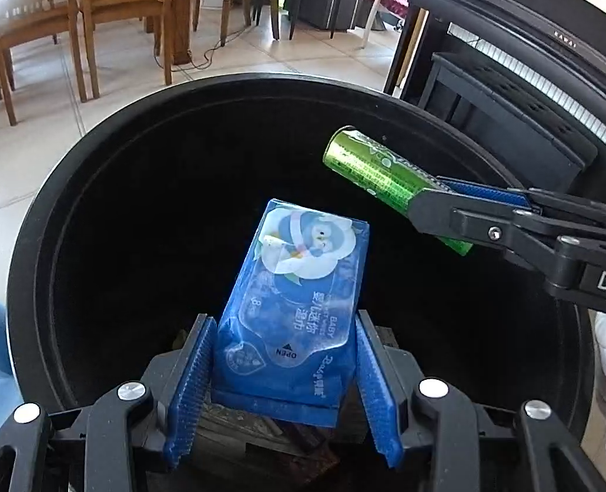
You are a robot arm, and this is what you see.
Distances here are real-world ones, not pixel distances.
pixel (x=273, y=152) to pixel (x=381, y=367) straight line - 19.6 cm.
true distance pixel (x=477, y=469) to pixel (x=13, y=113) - 208.6 cm.
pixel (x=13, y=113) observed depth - 131.7 cm.
